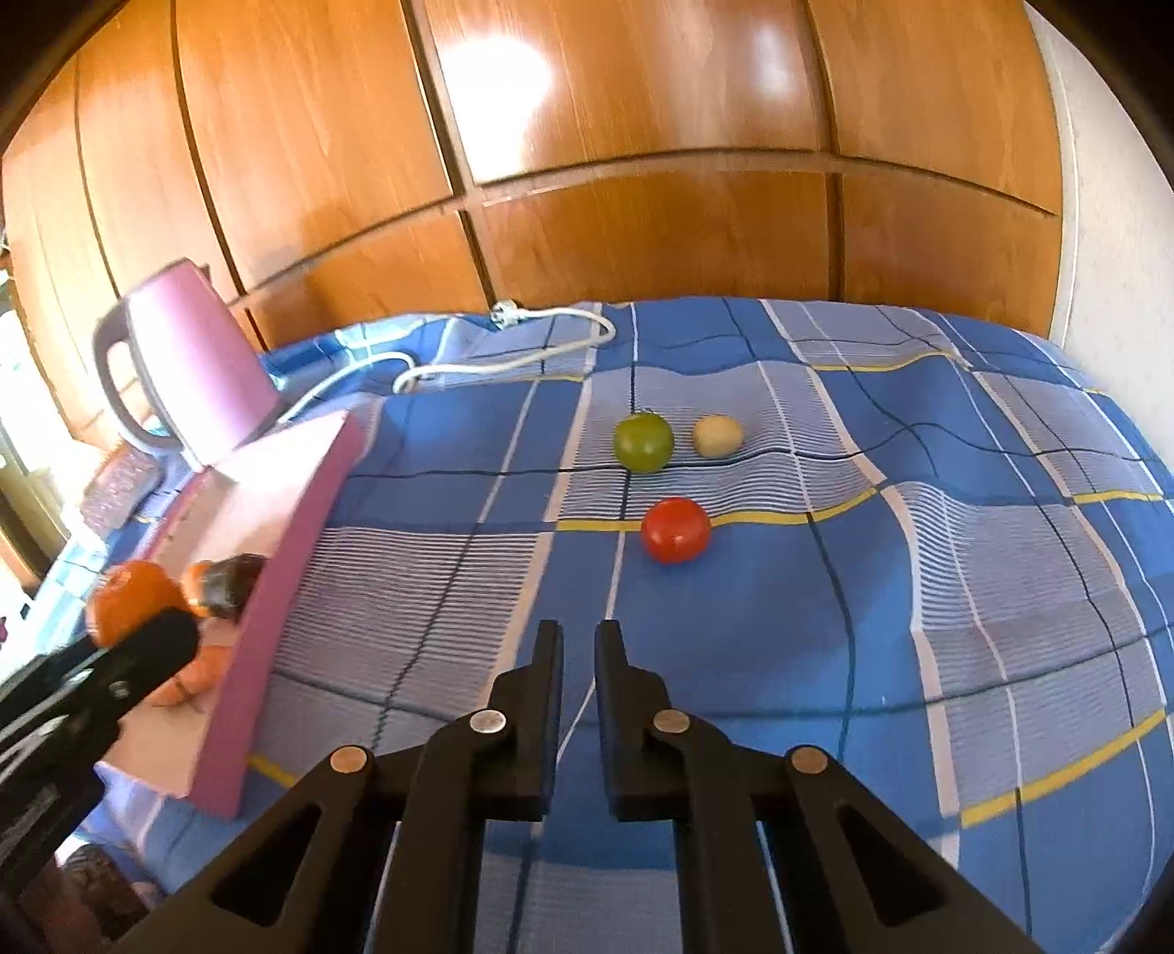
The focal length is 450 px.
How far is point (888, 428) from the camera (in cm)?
22.4
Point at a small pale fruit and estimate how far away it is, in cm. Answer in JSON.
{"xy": [717, 435], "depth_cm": 23.3}
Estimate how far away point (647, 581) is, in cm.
18.9
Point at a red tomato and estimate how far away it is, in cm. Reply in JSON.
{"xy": [676, 529], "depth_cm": 18.5}
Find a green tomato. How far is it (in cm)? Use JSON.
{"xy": [644, 441], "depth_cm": 23.1}
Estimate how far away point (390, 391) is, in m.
0.385
